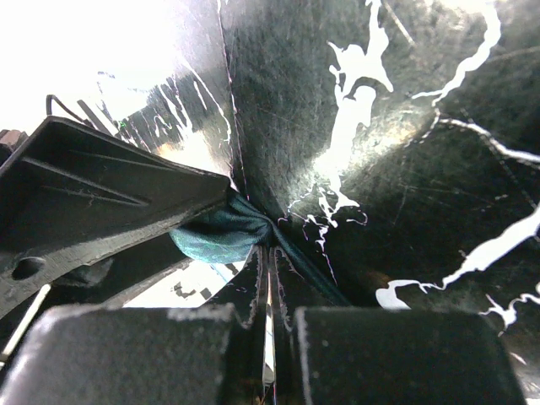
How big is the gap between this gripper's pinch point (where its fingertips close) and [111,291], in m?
0.077

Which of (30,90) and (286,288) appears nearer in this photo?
(286,288)

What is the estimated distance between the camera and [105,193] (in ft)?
0.423

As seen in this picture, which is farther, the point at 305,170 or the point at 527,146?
the point at 305,170

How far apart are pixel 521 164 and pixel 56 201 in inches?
5.58

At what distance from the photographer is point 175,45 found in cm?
11.2

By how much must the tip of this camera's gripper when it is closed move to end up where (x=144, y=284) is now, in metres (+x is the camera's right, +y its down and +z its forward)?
(-0.061, 0.019, 0.011)

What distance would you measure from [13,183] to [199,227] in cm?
6.9

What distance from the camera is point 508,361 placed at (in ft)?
0.106

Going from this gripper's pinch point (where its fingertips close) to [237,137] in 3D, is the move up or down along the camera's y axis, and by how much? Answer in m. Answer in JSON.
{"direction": "up", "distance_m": 0.044}

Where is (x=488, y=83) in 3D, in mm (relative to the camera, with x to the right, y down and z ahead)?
(28, -16, 42)

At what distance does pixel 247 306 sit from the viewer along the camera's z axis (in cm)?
7.9

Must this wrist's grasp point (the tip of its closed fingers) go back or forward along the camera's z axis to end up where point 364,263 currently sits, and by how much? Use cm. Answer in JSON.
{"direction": "back", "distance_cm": 5.1}

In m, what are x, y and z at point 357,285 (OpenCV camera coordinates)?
(0.028, 0.027, 0.112)

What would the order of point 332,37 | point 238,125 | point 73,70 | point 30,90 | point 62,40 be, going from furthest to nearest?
point 30,90, point 73,70, point 62,40, point 238,125, point 332,37

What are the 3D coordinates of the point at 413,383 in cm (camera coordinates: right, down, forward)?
(1.3, 1.6, 3.0)

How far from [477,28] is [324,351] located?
0.041 m

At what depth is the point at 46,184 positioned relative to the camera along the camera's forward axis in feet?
0.418

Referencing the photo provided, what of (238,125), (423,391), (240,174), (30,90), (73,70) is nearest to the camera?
(423,391)

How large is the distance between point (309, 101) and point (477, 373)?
5.9 cm

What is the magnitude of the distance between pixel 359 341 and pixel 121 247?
0.115 metres

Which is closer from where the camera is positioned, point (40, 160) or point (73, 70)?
point (40, 160)

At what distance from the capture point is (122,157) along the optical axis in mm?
139

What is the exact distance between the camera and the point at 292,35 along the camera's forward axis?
0.065 metres

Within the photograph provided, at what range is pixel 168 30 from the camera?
10.9 cm

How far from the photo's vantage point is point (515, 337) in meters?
0.066

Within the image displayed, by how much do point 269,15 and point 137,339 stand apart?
0.063 metres
